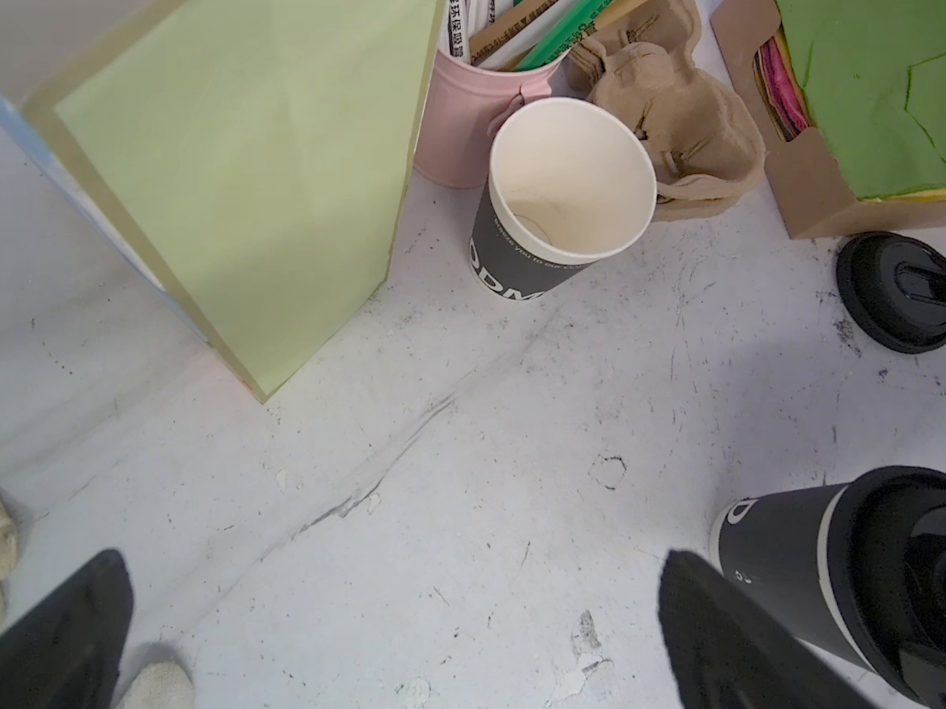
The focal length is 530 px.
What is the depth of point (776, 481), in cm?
34.6
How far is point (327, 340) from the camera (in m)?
0.344
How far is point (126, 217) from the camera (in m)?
0.111
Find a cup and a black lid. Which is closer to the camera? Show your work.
Cup: pixel (569, 196), depth ≈ 34.2 cm
Black lid: pixel (904, 291), depth ≈ 38.2 cm
Depths: 34.2 < 38.2
Closer to the camera: cup
